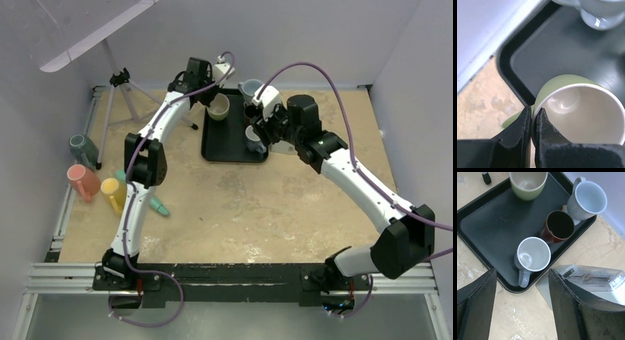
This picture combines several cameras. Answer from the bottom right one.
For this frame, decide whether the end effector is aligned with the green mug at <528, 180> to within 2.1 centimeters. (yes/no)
No

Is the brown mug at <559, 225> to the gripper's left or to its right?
Right

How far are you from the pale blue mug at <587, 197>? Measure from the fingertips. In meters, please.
0.352 meters

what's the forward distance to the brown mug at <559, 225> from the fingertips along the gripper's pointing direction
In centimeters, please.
23.0 centimeters

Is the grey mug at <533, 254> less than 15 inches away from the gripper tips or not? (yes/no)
Yes

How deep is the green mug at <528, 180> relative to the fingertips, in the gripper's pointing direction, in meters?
0.334 meters

